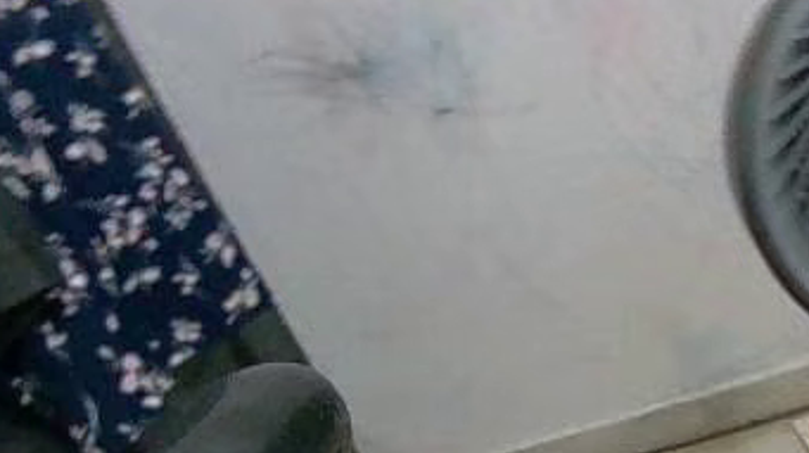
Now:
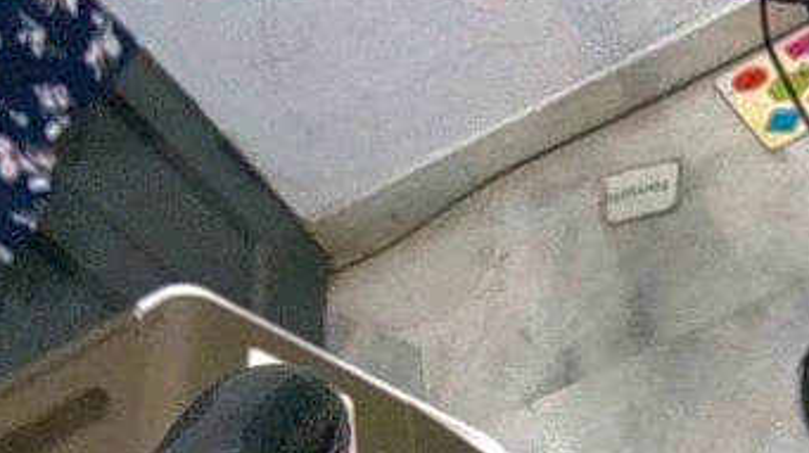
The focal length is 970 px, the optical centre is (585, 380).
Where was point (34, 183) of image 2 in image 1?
[147, 401]
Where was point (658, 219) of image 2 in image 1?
out of view
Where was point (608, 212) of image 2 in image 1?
out of view
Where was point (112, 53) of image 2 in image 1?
[249, 304]
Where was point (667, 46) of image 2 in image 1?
[753, 383]
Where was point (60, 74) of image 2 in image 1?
[199, 313]
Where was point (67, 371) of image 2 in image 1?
out of view
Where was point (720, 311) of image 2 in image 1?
out of view
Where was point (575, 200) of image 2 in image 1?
out of view
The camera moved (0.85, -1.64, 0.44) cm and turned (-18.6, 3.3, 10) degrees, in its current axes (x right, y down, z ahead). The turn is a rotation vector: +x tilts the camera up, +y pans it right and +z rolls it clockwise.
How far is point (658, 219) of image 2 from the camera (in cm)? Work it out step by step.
In image 1: out of view, so can't triangulate
Depth ≈ 130.1 cm
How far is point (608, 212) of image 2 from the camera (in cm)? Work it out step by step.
In image 1: out of view, so can't triangulate
Depth ≈ 134.9 cm
